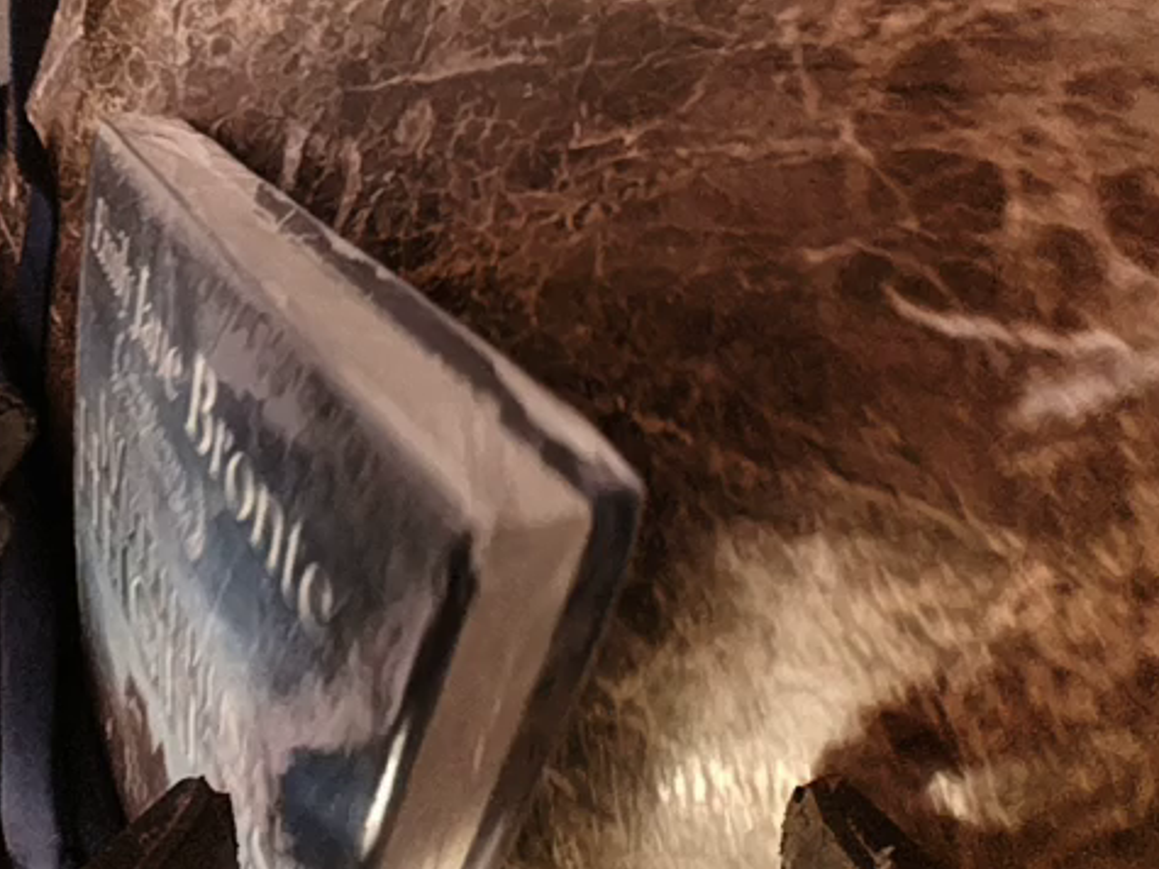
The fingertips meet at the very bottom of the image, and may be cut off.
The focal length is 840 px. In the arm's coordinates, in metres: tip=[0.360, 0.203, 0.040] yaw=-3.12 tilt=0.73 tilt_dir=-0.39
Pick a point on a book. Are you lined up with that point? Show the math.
Book: at (311, 550)
Going straight down, the gripper lands at: (510, 828)
Error right in the picture ≈ -0.007 m
Error up in the picture ≈ 0.041 m
Picture right, in the arm's axes = (cos(yaw), sin(yaw)) = (cos(-3.12), sin(-3.12)) = (-1.000, -0.022)
Picture up, in the arm's axes = (-sin(yaw), cos(yaw)) = (0.022, -1.000)
Move = error right · picture right + error up · picture up = -0.007 · (-1.000, -0.022) + 0.041 · (0.022, -1.000) = (0.008, -0.041) m
New position = tip + move = (0.360, 0.203) + (0.008, -0.041) = (0.368, 0.162) m
Distance to move = √(0.008² + (-0.041)²) = 0.042 m
Lined up (within 0.02 m)? 0.042 ≥ 0.02, so no
